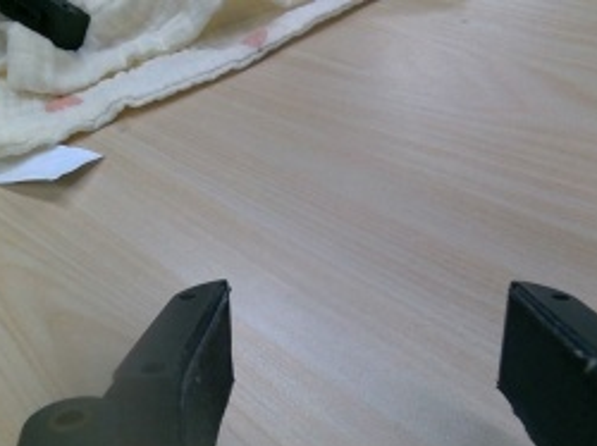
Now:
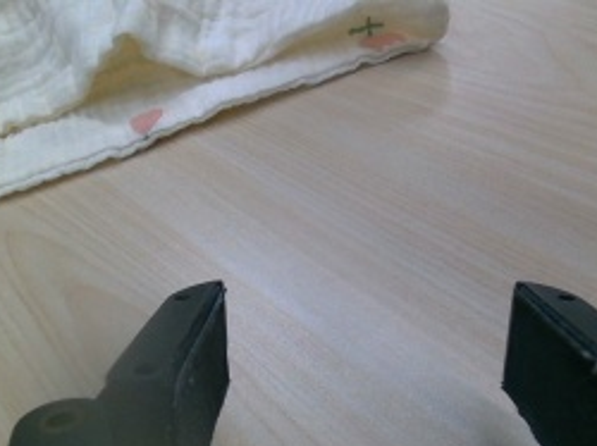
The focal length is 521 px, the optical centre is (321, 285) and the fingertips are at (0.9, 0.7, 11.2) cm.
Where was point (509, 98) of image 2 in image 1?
[457, 120]
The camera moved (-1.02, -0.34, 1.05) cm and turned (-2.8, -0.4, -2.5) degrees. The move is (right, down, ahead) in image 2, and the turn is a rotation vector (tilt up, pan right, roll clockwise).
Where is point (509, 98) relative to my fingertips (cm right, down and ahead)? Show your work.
In image 1: (457, 120)
Lens distortion: small
With the camera's turn undone = (457, 120) rotated by (2.8, 0.4, 2.5) degrees = (471, 98)
Parallax in x = 471 - 509 = -38 px
Pixels from centre = 471 - 321 = 150 px
Depth = (focal length * move right - pixels from centre * move ahead) / parallax = (521 * (-1.02) - 150 * 1.05) / (-38) = (-531.42 - 157.5) / (-38) = -688.92 / (-38) = 18.1 cm
Right of the camera = (x - centre x) * depth / focal length = (509 - 321) * 18.1 / 521 = 6.5 cm
Down from the camera = (y - centre y) * depth / focal length = (98 - 285) * 18.1 / 521 = -6.5 cm
From the fingertips = (right, down, depth) - fingertips = (6.5, -6.5, 18.1) - (0.9, 0.7, 11.2) = (5.6, -7.2, 6.9) cm
If I closed now, would that point be between the fingertips? no
